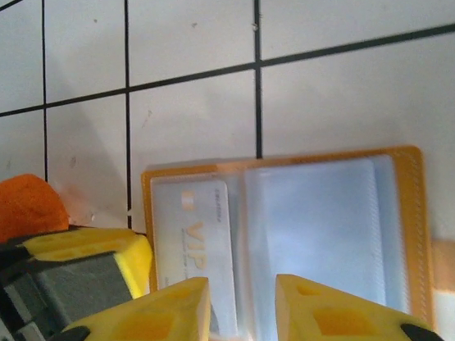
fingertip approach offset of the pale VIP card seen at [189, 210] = 9.1 cm.
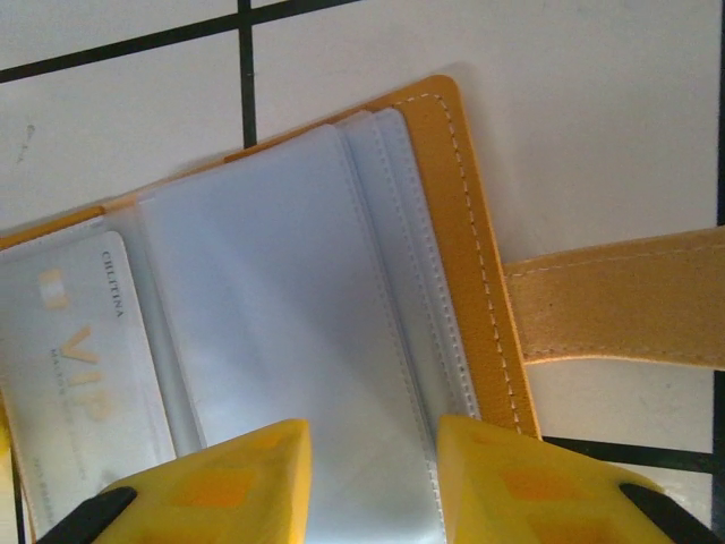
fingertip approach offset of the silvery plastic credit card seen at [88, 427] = 2.5 cm.
